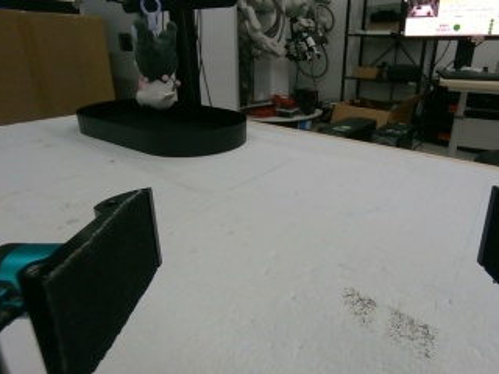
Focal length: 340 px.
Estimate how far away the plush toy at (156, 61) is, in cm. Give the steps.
Actual span ~ 10.6 cm
Edges: (156, 35), (158, 107)
Span in the image = sqrt((158 - 156)**2 + (107 - 35)**2) = 72 px
Depth = focal length * actual span / span in the image = 340 * 10.6 / 72 = 50.1 cm
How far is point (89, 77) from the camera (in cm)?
179.4
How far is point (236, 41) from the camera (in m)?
2.43
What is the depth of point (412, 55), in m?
2.93
